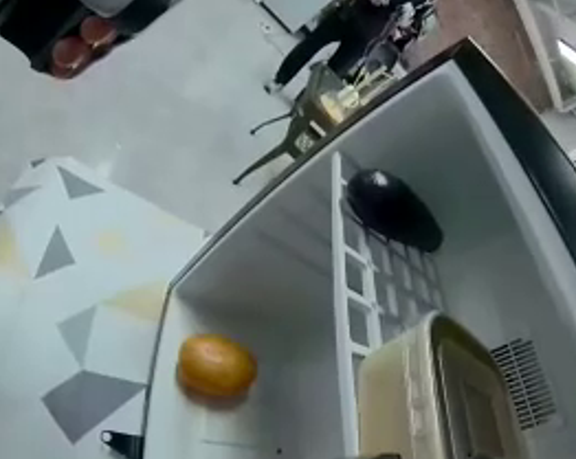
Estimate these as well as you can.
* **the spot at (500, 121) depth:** 15.0 centimeters
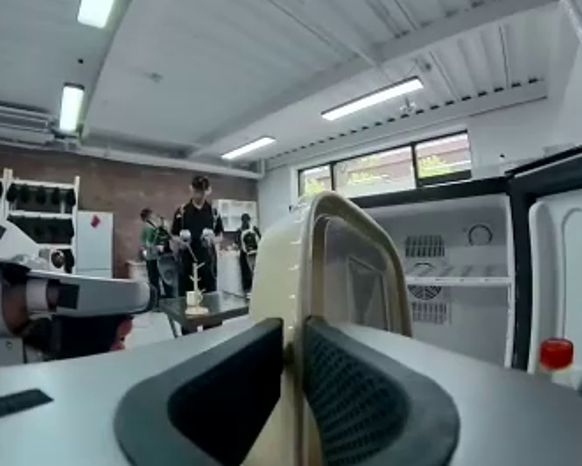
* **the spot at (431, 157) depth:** 375.0 centimeters
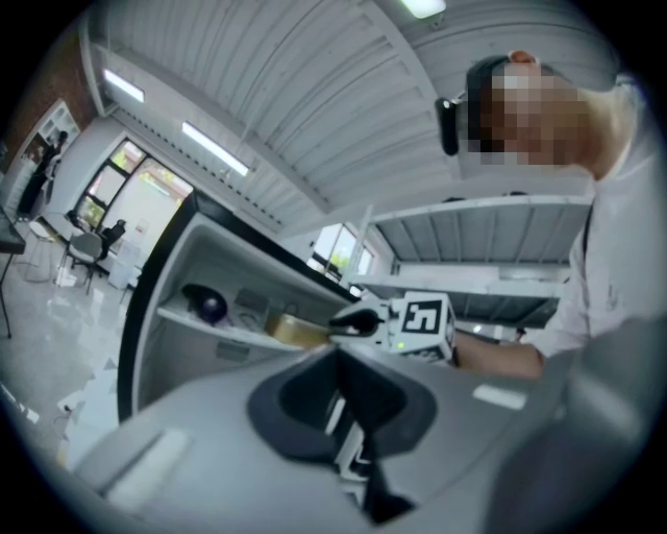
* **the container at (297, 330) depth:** 25.0 centimeters
